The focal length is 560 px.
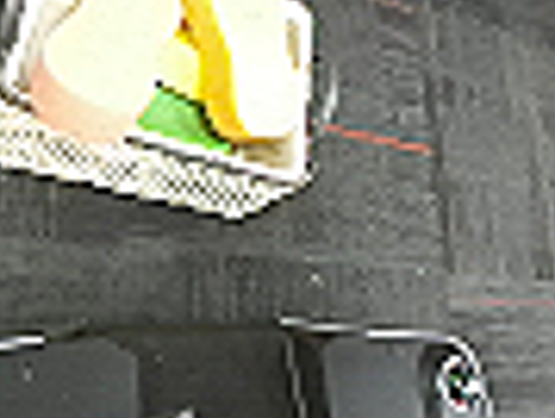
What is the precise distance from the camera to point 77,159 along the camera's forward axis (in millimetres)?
685

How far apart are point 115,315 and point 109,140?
0.886 feet

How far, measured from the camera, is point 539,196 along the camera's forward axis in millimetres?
1299

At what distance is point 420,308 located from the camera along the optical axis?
3.381ft

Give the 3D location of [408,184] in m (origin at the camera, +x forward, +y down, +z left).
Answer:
(1.090, -0.049, -0.253)

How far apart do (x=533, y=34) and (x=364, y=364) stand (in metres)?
1.204

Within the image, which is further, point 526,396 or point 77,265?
point 526,396

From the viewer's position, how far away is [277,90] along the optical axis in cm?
72.5

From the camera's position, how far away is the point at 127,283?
2.501ft

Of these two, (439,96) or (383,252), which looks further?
(439,96)

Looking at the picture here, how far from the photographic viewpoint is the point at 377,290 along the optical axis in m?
0.989

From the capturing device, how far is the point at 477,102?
49.74 inches

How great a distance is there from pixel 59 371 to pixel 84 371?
0.063ft

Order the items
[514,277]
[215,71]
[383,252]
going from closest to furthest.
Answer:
[215,71], [383,252], [514,277]

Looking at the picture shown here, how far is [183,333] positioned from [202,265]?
0.920 ft

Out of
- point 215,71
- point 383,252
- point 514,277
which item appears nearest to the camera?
point 215,71

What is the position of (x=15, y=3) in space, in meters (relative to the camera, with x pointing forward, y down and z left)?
(0.563, -0.212, 0.269)

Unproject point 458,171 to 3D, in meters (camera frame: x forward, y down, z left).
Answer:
(1.173, -0.078, -0.376)

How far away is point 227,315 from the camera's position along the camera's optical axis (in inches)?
32.69

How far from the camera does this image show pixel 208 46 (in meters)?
0.702

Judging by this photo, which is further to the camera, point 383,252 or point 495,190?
point 495,190

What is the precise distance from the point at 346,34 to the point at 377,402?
74.8cm

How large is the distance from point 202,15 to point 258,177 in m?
0.211
